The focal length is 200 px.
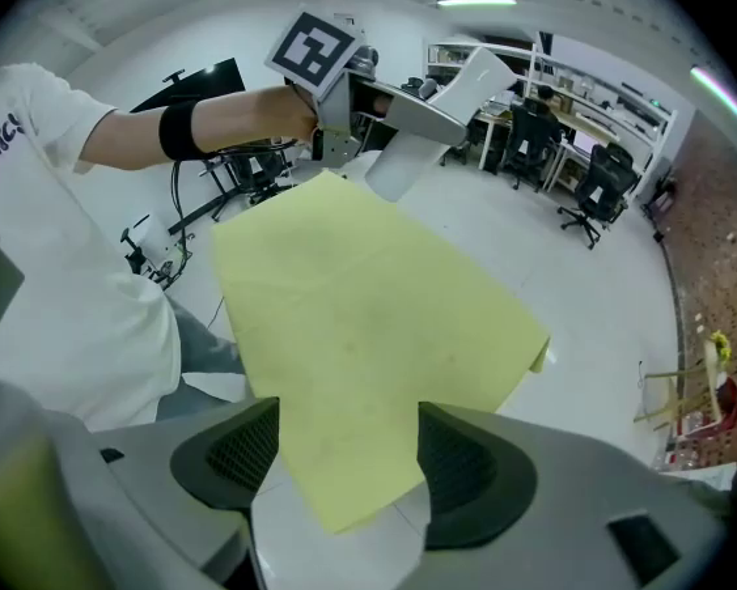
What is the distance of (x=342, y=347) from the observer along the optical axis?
373 millimetres

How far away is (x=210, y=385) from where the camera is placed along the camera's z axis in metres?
0.938

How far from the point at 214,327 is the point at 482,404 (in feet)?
5.250

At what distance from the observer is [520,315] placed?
1.295ft

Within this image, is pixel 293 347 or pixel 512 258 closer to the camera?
pixel 293 347

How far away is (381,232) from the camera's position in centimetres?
54.8

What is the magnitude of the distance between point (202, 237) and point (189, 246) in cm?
19.3

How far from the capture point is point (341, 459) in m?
0.262

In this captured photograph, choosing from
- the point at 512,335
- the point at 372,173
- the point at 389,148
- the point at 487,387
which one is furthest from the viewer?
the point at 512,335

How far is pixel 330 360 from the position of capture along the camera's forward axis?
0.359 m

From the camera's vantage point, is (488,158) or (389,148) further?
(488,158)

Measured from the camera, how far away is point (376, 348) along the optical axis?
37.0 centimetres

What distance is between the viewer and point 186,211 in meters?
1.902

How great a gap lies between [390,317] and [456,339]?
0.139 meters

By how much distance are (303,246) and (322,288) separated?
0.544 feet

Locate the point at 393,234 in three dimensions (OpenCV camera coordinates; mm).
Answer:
(70, -167, 542)

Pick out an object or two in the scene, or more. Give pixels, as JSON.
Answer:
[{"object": "bottle", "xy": [470, 86]}]

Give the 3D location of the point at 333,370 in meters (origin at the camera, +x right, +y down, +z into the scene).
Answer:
(-0.065, 0.142, 0.349)
